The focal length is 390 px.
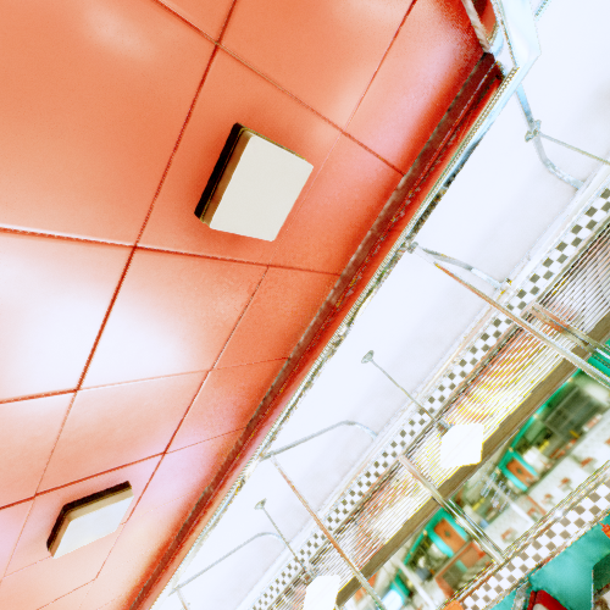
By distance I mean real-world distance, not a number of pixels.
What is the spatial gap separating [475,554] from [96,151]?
4458mm

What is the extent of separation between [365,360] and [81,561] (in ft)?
7.77

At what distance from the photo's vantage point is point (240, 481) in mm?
2878

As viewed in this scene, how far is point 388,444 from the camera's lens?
13.9 ft

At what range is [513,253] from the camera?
3.45 metres

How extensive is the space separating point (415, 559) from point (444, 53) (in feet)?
14.7

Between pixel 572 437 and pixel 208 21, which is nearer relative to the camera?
pixel 208 21

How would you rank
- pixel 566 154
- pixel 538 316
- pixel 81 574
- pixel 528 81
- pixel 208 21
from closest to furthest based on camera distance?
pixel 208 21 → pixel 528 81 → pixel 81 574 → pixel 566 154 → pixel 538 316

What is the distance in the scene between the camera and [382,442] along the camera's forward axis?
13.7 ft

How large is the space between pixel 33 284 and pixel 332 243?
1.37 metres

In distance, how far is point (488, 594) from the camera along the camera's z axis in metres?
3.65

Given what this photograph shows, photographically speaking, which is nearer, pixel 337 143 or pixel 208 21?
pixel 208 21

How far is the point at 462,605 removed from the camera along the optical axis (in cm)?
378

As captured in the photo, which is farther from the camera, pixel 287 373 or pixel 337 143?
pixel 287 373

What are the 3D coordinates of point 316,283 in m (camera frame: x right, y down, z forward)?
(0.07, -0.12, 2.24)

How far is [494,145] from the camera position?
7.76 feet

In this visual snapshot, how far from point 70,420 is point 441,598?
4099 mm

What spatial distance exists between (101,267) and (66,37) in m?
0.65

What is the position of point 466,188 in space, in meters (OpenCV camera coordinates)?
(1.03, -0.75, 2.49)

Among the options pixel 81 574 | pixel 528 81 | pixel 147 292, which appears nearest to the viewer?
pixel 147 292

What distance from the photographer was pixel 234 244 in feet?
5.27

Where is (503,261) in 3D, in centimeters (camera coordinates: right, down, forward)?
(176, -39, 348)

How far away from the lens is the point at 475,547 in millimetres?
3762
